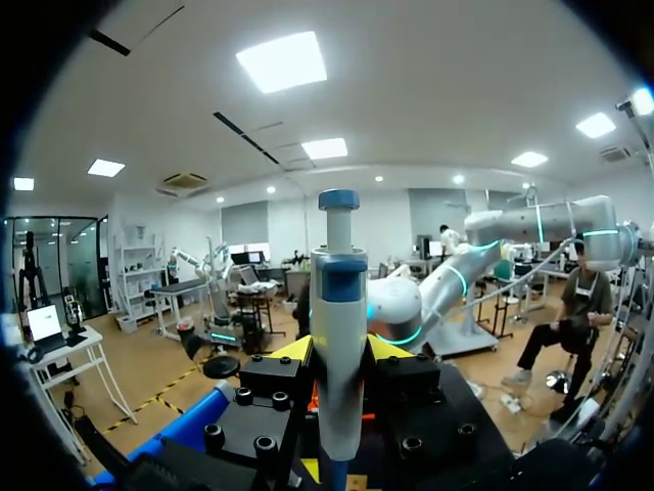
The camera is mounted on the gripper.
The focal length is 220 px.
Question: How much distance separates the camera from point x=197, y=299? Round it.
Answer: 15 ft

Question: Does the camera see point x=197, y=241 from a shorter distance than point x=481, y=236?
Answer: no

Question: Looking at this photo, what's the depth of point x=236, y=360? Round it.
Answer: 5 ft

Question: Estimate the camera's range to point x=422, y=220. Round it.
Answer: 17 ft

